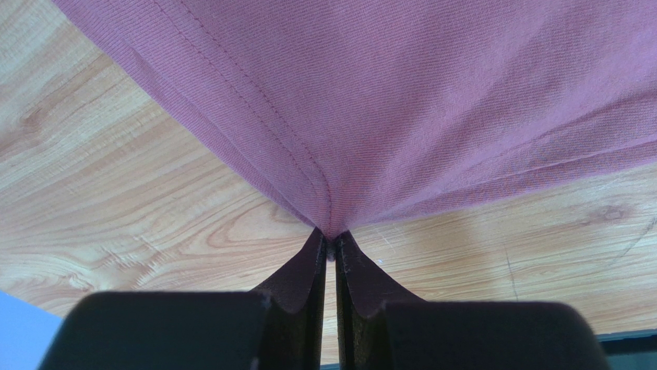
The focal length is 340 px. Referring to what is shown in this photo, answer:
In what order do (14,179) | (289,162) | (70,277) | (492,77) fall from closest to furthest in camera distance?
(492,77)
(289,162)
(14,179)
(70,277)

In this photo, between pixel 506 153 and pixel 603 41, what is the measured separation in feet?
0.133

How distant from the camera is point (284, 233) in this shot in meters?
0.157

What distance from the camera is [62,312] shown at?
246 mm

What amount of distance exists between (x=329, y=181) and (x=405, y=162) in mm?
30

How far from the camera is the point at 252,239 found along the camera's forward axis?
16.2 cm

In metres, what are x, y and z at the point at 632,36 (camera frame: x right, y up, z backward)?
(0.077, 0.037, -0.084)

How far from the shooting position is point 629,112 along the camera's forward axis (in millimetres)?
100

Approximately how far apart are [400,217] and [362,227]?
0.018 meters

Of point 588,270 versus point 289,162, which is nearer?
point 289,162

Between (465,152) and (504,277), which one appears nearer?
(465,152)

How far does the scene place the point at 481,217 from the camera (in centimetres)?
13.7

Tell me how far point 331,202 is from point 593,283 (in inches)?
5.39

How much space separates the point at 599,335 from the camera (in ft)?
0.674

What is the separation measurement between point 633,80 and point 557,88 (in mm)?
20

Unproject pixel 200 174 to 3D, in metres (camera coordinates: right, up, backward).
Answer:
(-0.051, 0.004, -0.135)

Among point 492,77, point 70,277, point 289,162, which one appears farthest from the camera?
point 70,277

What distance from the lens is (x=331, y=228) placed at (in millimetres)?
140

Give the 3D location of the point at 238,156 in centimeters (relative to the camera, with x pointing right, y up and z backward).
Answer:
(-3.3, 1.0, -12.6)

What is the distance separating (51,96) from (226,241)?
0.088 m

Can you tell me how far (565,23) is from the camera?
8.5cm

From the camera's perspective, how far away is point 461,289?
17.6cm
